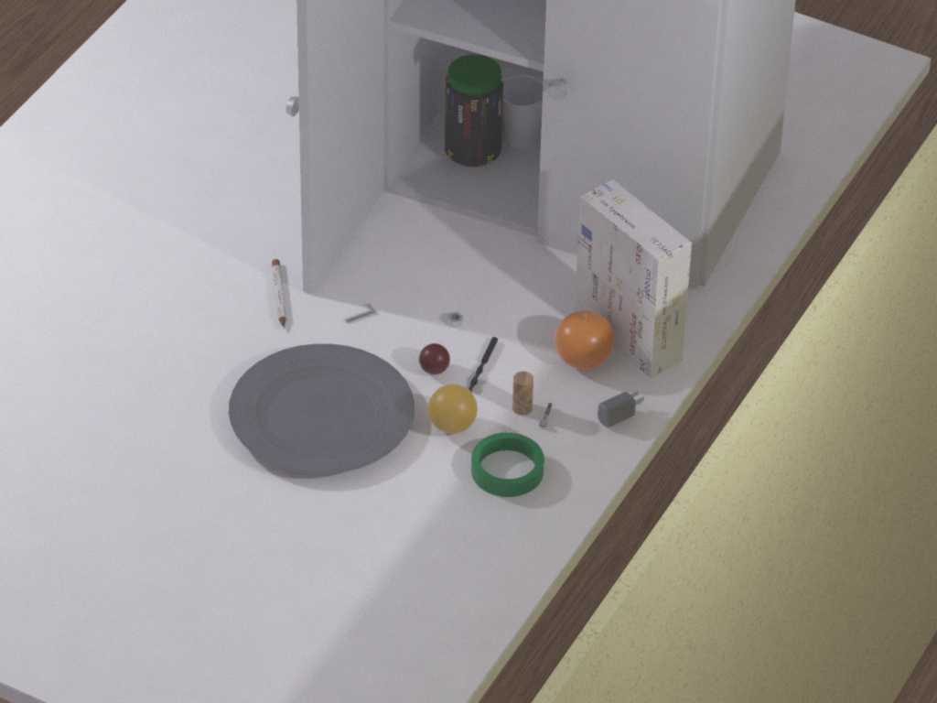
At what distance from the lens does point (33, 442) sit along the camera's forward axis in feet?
15.690

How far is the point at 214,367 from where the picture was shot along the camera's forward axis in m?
4.891

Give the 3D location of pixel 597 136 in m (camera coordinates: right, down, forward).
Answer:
(0.176, -0.292, 4.902)

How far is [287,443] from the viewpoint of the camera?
4783mm

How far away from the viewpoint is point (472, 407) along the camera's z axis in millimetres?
4774

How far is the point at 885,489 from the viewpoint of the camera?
202.47 inches

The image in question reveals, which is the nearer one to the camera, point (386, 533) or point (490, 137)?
point (386, 533)

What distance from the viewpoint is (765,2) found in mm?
4875

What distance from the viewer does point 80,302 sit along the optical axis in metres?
4.980

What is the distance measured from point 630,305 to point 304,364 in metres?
0.450

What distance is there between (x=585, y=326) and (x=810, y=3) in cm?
230.1

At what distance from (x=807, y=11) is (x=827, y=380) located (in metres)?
2.463

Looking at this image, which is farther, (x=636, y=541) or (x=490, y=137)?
(x=636, y=541)

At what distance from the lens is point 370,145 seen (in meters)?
5.040

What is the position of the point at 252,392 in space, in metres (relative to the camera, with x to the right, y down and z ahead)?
(-0.291, 0.055, 4.840)

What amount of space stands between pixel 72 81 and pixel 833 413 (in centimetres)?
131.4

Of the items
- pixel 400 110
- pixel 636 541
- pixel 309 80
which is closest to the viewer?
pixel 309 80
